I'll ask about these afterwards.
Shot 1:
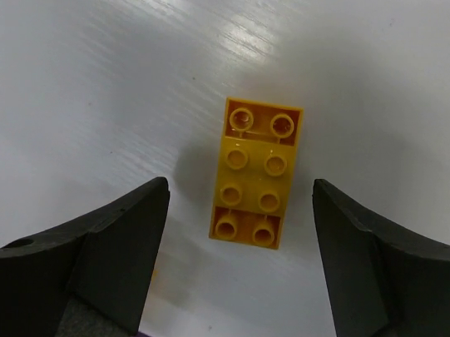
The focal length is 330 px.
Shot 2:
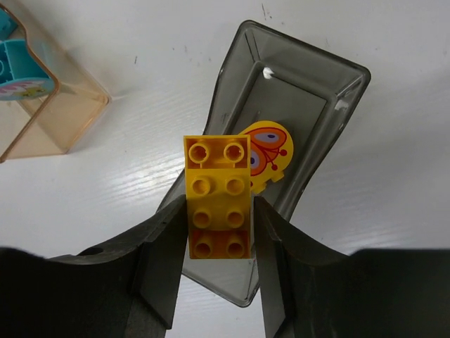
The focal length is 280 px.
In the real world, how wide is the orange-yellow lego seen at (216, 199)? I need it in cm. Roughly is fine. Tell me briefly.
3 centimetres wide.
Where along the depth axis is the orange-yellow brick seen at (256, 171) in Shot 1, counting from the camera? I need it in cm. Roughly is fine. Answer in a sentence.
It's roughly 14 centimetres from the lens.
